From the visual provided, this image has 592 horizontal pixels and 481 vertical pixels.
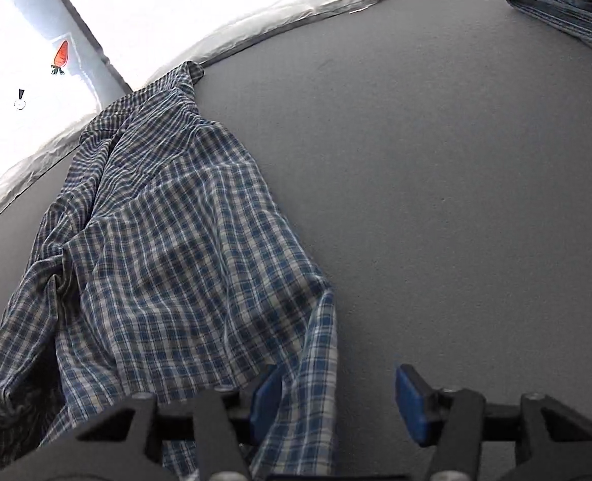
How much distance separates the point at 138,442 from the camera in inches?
2.64

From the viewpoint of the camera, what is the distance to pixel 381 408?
173 millimetres

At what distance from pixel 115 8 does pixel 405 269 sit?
0.595 meters

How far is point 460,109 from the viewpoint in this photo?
287mm

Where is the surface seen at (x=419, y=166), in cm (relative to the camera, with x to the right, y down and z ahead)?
(8.8, -5.5, 26.4)

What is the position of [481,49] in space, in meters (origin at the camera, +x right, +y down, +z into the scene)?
(0.191, -0.213, 0.338)

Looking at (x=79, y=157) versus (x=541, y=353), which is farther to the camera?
(x=79, y=157)

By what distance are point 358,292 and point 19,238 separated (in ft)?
1.942

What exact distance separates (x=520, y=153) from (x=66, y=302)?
1.229 ft

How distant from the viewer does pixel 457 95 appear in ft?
0.987

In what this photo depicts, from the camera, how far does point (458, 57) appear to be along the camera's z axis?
34.0cm

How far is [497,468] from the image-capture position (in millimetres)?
121

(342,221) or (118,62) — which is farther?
(118,62)

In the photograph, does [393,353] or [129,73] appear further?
[129,73]

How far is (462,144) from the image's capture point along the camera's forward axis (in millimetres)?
261

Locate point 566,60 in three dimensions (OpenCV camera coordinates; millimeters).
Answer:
(264, -193, 282)

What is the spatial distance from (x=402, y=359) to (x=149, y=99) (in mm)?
489

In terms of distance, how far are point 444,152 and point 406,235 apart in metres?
0.082

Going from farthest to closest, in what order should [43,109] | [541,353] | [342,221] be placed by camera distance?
[43,109], [342,221], [541,353]

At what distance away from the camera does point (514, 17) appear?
0.368m

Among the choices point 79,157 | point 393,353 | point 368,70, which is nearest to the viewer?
point 393,353

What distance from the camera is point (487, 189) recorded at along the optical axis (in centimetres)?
22.8

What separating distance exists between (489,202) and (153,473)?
23.4 cm
